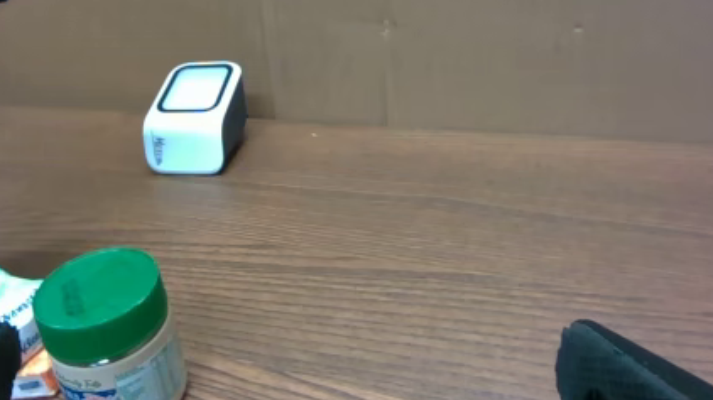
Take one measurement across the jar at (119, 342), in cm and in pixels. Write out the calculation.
True size ≈ 6.0 cm
Endpoints: (52, 365), (172, 325)
Apparent size = √((172 − 52)² + (365 − 325)²) = 126 px
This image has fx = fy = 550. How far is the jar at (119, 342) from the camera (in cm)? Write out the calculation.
Depth = focal length × true size / apparent size = 550 × 6.0 / 126 = 26.2 cm
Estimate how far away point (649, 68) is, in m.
0.520
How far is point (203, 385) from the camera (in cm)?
32.5
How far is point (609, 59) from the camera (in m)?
0.532
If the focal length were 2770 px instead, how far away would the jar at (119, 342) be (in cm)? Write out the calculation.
Depth = focal length × true size / apparent size = 2770 × 6.0 / 126 = 131.9 cm
